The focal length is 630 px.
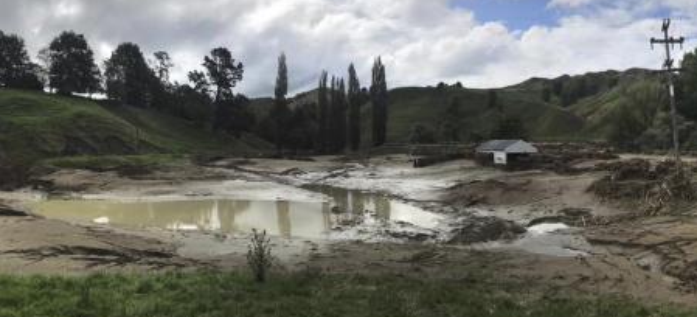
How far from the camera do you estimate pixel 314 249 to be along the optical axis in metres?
21.6

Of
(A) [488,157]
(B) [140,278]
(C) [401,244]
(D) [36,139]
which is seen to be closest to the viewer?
(B) [140,278]

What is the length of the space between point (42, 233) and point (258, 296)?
10.9m

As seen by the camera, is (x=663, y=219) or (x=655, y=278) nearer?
(x=655, y=278)

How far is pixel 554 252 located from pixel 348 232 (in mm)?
9810

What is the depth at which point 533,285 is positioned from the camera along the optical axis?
50.9ft

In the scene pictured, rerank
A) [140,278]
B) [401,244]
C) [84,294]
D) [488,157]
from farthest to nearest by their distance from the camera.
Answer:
[488,157] → [401,244] → [140,278] → [84,294]

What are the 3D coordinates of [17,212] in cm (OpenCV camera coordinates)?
(-1581, 255, 3100)

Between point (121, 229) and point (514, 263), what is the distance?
52.8ft

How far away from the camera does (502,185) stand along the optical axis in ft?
126

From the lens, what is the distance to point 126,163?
224 feet

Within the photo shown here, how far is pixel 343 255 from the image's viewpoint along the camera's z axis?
2031 cm

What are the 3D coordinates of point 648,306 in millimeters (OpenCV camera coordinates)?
(6254, 3093, 13078)

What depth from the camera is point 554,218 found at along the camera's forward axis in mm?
28905

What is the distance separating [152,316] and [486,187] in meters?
30.2

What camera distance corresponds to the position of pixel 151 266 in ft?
58.5

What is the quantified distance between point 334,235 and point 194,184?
31.5 metres

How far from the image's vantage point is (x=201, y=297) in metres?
13.0

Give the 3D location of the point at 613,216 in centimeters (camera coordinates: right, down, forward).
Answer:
(1179, 258, 2779)

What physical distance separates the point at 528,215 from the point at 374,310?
20087mm

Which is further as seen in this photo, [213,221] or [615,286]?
[213,221]

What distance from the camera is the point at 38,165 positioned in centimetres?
6301
